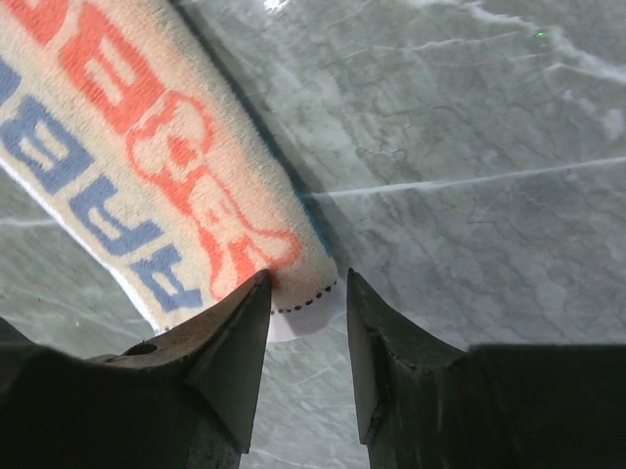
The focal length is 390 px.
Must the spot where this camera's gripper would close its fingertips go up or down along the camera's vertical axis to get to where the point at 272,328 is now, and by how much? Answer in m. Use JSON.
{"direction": "down", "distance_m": 0.023}

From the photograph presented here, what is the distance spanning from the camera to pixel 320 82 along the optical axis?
0.419ft

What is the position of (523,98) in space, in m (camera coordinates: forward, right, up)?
(0.114, 0.061, 0.040)

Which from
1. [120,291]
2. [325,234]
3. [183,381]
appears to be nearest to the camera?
[183,381]

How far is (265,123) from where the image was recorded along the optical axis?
14.1 centimetres

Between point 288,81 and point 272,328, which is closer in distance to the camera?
point 288,81

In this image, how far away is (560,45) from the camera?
0.10 meters

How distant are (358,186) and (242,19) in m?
0.07

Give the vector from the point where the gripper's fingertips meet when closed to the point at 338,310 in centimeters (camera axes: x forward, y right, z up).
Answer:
(1.5, 1.3, -1.5)

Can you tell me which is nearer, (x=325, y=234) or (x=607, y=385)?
(x=607, y=385)

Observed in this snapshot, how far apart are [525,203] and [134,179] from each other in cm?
15.2

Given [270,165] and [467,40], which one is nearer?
[467,40]

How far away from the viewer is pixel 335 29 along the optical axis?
4.62 inches

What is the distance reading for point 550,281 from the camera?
0.15 meters

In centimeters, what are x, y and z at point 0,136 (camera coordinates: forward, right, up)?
(16.7, -14.1, 4.2)

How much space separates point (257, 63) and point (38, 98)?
0.09 m

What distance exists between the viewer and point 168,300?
0.652 ft

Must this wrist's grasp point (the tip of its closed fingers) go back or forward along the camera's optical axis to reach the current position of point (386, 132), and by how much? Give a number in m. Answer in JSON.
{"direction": "back", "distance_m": 0.018}

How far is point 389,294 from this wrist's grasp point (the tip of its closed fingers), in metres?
0.04

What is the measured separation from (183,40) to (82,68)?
4.3 centimetres

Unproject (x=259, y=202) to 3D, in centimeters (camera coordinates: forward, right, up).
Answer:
(14.3, -2.3, 1.1)

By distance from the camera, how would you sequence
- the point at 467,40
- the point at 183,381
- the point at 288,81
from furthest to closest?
1. the point at 288,81
2. the point at 467,40
3. the point at 183,381

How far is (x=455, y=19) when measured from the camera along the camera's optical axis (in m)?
0.11

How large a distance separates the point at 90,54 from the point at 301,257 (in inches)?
4.11

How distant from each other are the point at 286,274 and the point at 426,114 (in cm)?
7.8

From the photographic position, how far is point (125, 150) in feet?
0.50

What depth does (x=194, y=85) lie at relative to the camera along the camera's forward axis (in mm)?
130
